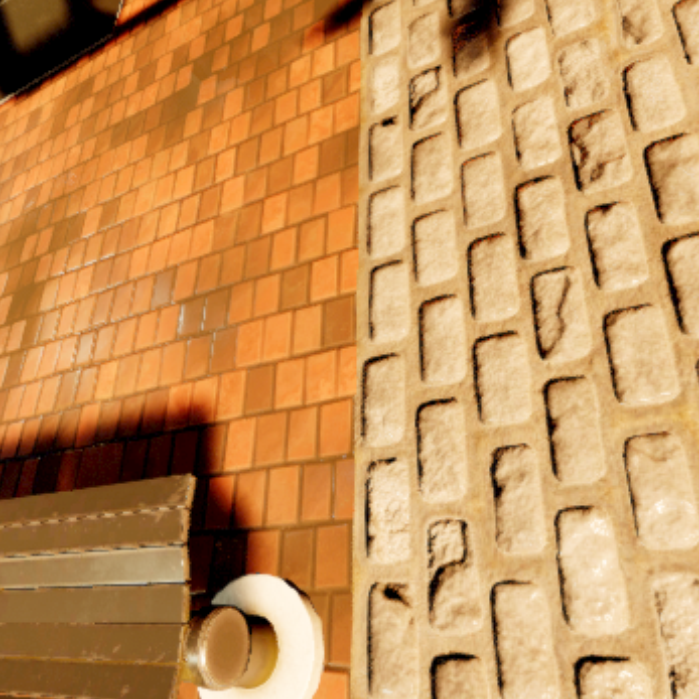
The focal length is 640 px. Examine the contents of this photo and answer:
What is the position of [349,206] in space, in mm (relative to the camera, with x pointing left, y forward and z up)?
(5, 2458, 547)

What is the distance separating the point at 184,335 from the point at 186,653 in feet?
4.85

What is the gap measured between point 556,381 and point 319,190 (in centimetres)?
128

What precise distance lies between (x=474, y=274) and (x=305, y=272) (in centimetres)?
69

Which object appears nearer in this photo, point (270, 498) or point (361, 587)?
point (361, 587)

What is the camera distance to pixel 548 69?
7.28 ft

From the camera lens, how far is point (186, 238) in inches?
113

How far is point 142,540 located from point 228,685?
38 cm

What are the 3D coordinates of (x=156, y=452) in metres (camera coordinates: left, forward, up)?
(0.74, 2.43, -0.39)

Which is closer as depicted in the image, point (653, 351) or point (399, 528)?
point (653, 351)

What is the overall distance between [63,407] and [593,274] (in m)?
2.26

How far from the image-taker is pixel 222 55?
133 inches

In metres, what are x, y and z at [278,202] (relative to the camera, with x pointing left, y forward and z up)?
(0.30, 2.66, 0.61)

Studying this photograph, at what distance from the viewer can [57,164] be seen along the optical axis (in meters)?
3.83

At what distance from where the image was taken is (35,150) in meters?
4.08

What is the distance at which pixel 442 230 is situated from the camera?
85.2 inches

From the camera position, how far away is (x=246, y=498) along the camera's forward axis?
84.3 inches

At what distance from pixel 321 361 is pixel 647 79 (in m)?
1.35

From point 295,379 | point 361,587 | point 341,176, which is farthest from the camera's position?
point 341,176

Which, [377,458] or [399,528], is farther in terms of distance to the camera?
[377,458]

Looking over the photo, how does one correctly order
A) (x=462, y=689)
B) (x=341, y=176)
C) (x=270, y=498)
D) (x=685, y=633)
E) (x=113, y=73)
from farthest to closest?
(x=113, y=73)
(x=341, y=176)
(x=270, y=498)
(x=462, y=689)
(x=685, y=633)

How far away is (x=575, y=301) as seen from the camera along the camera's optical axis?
6.02 feet

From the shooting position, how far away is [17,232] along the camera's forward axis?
12.3 ft
